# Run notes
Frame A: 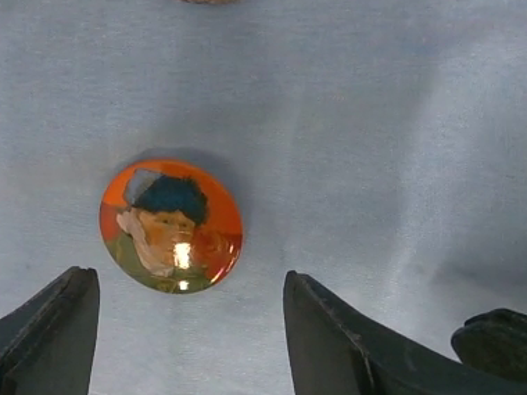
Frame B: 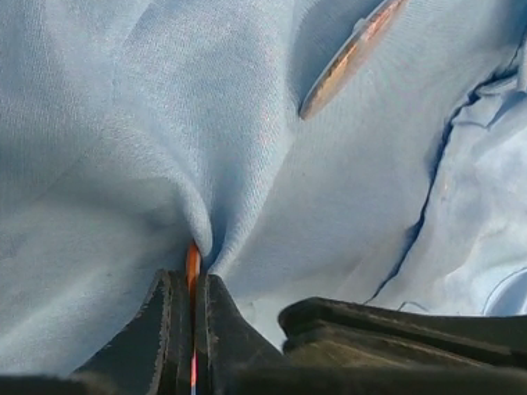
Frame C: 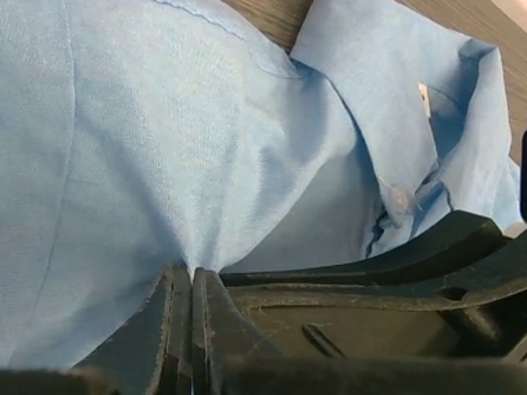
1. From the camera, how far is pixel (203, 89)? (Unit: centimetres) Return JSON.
{"value_cm": 16.3}
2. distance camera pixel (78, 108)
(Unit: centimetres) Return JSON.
{"value_cm": 14.0}
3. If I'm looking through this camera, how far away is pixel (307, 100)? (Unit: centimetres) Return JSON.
{"value_cm": 20.4}
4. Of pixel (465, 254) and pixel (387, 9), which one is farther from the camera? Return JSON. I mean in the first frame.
{"value": "pixel (465, 254)"}
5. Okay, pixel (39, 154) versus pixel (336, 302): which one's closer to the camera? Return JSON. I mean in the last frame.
{"value": "pixel (39, 154)"}
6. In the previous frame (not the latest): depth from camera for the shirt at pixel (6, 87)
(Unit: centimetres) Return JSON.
{"value_cm": 10.0}
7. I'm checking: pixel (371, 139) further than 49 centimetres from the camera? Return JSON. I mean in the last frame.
{"value": false}
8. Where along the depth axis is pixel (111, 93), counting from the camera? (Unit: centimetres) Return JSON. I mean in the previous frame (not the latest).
{"value_cm": 11.5}
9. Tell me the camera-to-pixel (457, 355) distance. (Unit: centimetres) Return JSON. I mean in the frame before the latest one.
{"value_cm": 14.8}
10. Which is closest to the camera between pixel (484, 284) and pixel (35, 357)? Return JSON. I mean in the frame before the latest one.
{"value": "pixel (35, 357)"}
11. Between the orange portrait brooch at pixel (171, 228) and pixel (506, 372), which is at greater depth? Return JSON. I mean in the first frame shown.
{"value": "orange portrait brooch at pixel (171, 228)"}
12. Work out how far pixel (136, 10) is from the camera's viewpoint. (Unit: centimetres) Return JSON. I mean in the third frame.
{"value_cm": 14.9}
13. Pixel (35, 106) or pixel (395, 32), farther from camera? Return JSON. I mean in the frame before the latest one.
{"value": "pixel (395, 32)"}
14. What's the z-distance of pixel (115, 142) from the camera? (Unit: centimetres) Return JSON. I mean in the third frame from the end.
{"value_cm": 15.1}
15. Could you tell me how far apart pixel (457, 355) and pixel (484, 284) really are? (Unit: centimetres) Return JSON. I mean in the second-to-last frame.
{"value_cm": 22.3}
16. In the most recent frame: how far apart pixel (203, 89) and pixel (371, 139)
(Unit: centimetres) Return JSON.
{"value_cm": 7.8}
